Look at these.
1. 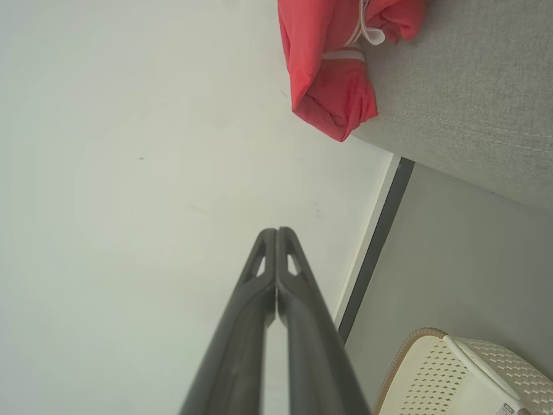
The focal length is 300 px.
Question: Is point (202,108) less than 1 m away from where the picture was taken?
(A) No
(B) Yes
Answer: B

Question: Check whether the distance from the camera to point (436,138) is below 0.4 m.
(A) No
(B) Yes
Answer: B

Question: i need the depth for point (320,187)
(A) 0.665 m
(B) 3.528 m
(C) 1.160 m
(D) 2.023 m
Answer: A

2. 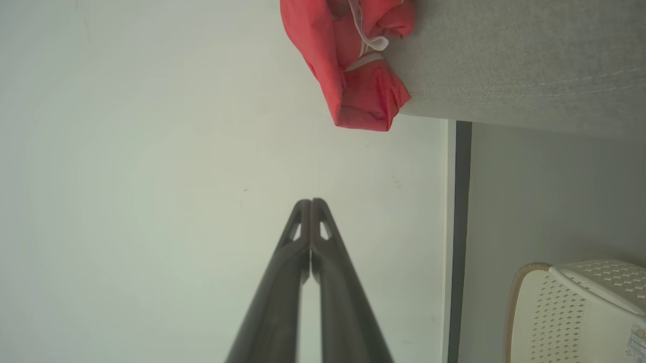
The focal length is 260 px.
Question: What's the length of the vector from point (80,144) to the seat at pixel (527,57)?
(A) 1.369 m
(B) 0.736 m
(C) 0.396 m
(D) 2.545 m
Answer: B

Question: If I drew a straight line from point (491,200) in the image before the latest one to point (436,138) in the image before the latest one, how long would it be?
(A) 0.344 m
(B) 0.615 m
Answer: A

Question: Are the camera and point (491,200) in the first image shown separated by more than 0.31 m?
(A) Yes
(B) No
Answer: A

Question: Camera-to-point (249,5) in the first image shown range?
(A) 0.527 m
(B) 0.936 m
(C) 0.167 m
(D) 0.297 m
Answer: A

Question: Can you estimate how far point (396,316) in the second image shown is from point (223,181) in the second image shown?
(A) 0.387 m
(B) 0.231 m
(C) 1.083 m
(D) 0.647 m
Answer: D

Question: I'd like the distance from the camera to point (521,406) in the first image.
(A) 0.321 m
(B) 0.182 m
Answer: A

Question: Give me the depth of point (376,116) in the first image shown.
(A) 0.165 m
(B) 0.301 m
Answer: B

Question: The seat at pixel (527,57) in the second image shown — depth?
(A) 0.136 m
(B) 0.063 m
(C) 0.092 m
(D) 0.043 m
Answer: A

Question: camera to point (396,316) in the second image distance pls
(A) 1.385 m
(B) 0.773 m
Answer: B

